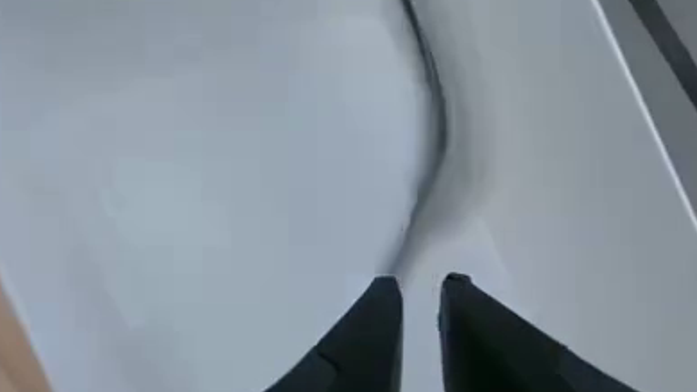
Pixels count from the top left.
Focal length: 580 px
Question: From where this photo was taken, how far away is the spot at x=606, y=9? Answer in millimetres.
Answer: 1336

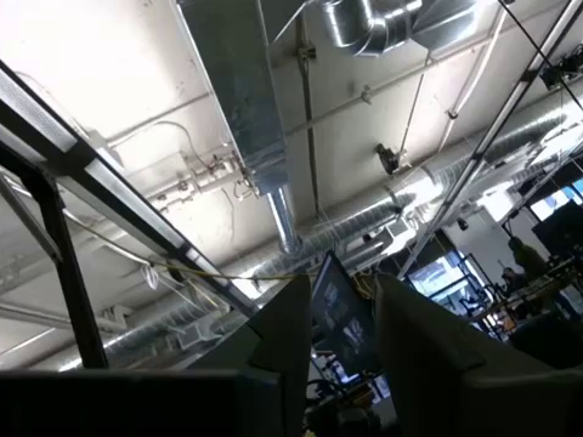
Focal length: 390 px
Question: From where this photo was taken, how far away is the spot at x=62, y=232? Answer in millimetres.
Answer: 895

